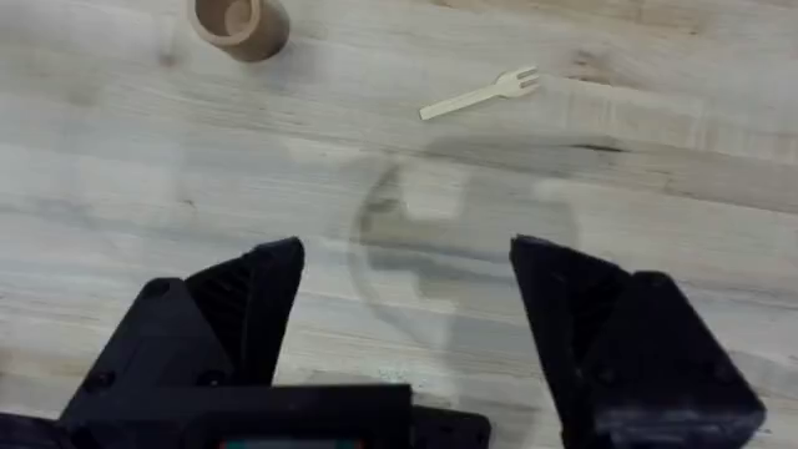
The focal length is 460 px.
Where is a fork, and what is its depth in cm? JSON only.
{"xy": [480, 95], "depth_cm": 41.4}
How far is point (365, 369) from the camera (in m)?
0.449
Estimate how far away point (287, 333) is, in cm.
44.5
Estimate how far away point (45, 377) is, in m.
0.452
